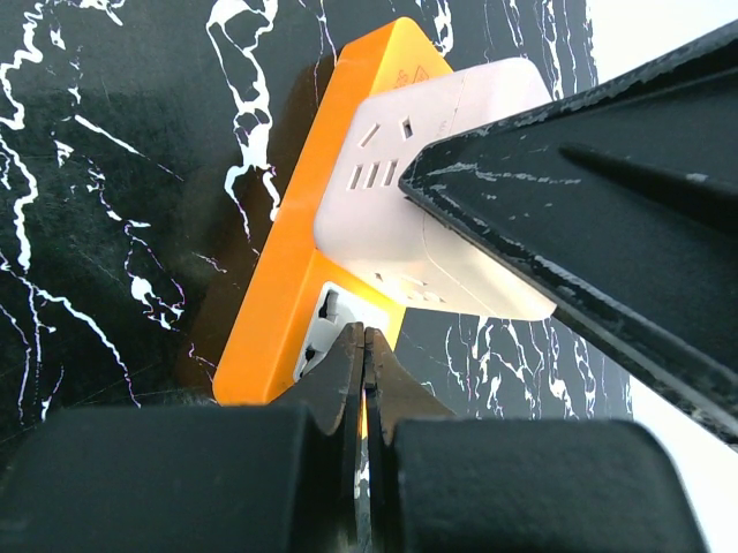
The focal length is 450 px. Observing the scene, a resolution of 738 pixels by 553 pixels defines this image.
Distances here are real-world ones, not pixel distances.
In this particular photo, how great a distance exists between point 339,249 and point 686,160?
3.32 inches

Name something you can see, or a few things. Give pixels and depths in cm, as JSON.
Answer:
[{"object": "cube", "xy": [386, 196], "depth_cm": 11.6}]

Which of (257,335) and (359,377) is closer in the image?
(359,377)

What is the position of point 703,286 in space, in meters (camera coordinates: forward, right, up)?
(0.061, 0.046, -0.001)

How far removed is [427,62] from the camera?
178 mm

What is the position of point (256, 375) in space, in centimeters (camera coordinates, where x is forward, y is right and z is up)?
(13.4, -3.4, -2.8)

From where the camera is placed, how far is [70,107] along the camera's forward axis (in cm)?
12.0

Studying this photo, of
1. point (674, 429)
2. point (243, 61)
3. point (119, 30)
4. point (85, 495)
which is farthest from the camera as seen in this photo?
point (674, 429)

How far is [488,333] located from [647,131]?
213mm

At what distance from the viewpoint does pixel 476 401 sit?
0.882ft

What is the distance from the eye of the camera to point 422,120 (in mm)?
119

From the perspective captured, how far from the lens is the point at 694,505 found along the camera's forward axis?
1.863ft

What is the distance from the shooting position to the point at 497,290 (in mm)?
113

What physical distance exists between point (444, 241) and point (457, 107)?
3.6cm

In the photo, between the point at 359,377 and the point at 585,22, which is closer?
the point at 359,377

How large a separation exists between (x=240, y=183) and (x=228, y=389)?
7.0 centimetres

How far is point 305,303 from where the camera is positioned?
0.447 ft

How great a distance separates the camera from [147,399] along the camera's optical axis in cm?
13.5
